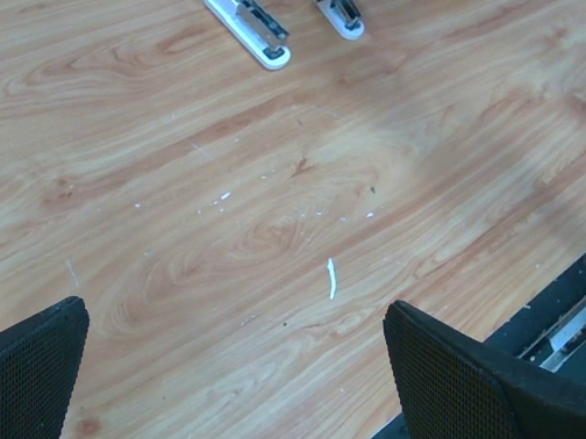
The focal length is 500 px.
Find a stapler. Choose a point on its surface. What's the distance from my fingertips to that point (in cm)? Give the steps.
Where the fingertips would meet: at (234, 307), depth ≈ 14.9 cm
Stapler: at (247, 16), depth ≈ 45.2 cm
Ahead = object depth - fingertip depth = 45.2 - 14.9 = 30.3 cm
Right of the fingertips ≈ 1.0 cm
Down from the fingertips ≈ -22.4 cm
Distance = √(ahead² + right² + down²) = √(30.3² + 1.0² + (-22.4)²) = 37.7 cm
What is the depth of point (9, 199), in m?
0.363
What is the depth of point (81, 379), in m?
0.329
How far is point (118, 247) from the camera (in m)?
0.368
